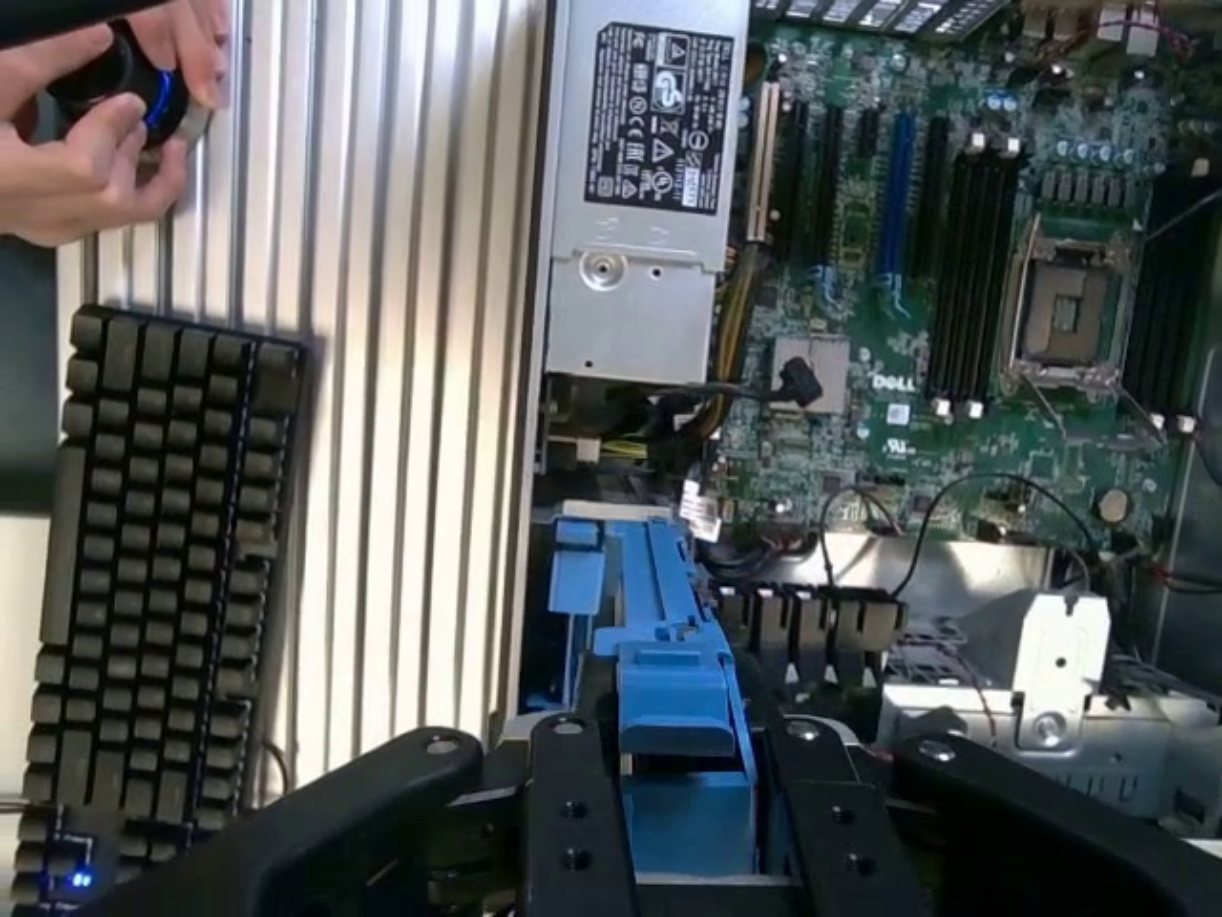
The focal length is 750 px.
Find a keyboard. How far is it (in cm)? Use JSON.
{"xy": [180, 411], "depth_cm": 41.1}
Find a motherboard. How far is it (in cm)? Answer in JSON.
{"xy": [982, 277], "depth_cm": 44.1}
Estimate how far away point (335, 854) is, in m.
0.084
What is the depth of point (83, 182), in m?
0.344
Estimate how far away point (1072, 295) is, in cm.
44.5
